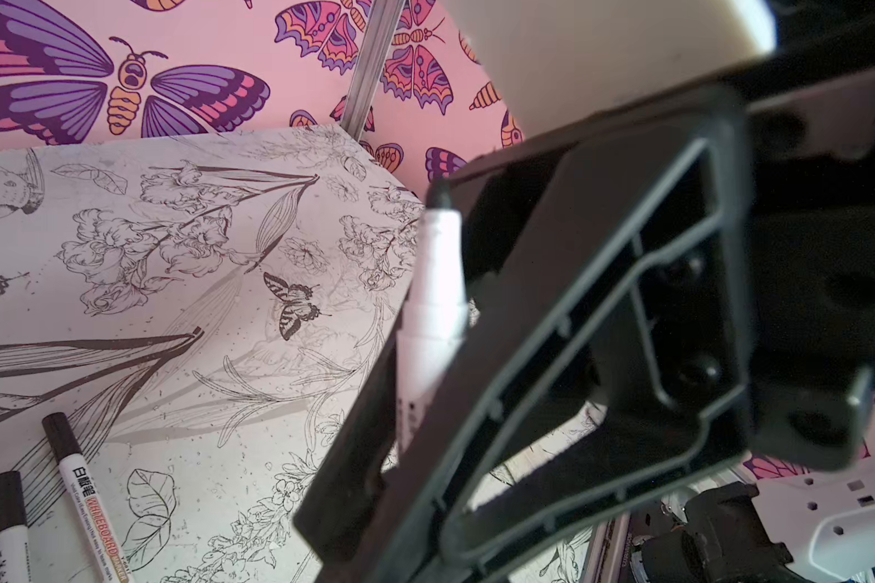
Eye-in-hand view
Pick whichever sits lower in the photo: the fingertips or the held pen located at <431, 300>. In the photo, the fingertips appear lower than the held pen located at <431, 300>.
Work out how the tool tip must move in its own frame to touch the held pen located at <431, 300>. 0 centimetres to the right, 6 centimetres up and 0 centimetres back from the fingertips.
